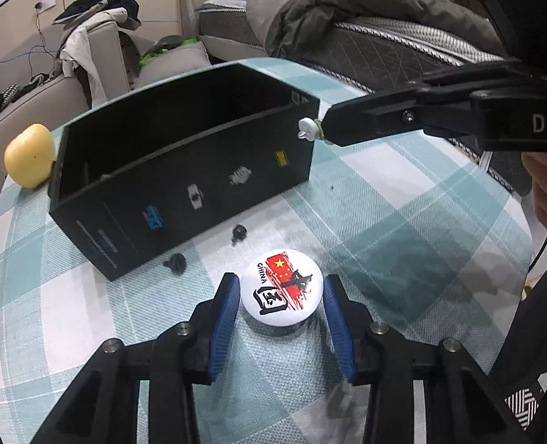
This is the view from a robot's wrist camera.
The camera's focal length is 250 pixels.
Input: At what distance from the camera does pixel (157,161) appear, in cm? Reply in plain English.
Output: The distance between the lens and pixel (157,161) is 11.2 cm.
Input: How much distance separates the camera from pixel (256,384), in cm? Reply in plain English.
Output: Relative to the camera, pixel (256,384) sits at a depth of 10.9 cm.
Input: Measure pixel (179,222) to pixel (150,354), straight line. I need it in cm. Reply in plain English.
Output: In the real scene, pixel (179,222) and pixel (150,354) are separated by 9.4 cm, point to point.
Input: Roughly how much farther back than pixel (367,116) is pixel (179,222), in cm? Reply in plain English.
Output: Pixel (179,222) sits deeper in the scene than pixel (367,116), by 5.7 cm.
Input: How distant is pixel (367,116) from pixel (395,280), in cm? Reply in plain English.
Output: Going straight from pixel (395,280) to pixel (367,116) covers 10.8 cm.
